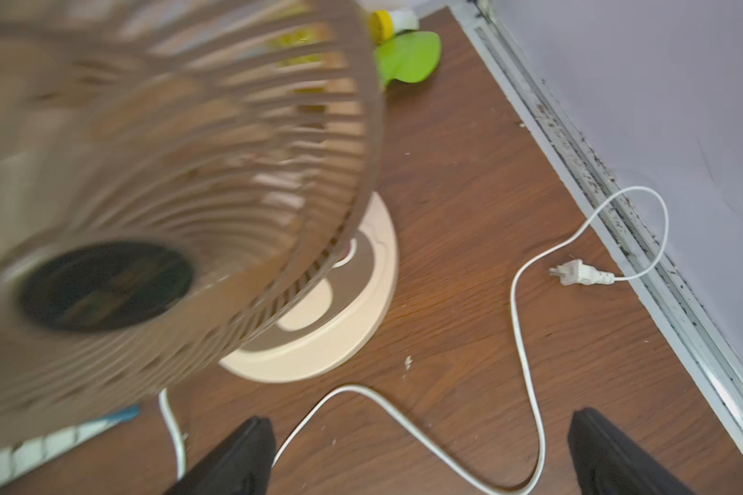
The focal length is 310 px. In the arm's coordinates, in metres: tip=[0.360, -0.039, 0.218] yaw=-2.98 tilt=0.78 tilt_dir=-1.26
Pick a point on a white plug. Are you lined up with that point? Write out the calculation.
White plug: pixel (577, 273)
Going straight down, the gripper lands at: (439, 382)
Error right in the image ≈ 0.130 m
Error up in the image ≈ 0.090 m
Image right, in the arm's axes = (cos(yaw), sin(yaw)) = (cos(-2.98), sin(-2.98)) = (-0.987, -0.161)
Image up, in the arm's axes = (-sin(yaw), cos(yaw)) = (0.161, -0.987)
Move = error right × image right + error up × image up = 0.130 × (-0.987, -0.161) + 0.090 × (0.161, -0.987) = (-0.114, -0.110) m
Goal = tip + move = (0.360, -0.039) + (-0.114, -0.110) = (0.246, -0.149) m
Length of the move = √((-0.114)² + (-0.110)²) = 0.158 m
Lined up (within 0.02 m)? 0.158 ≥ 0.02, so no
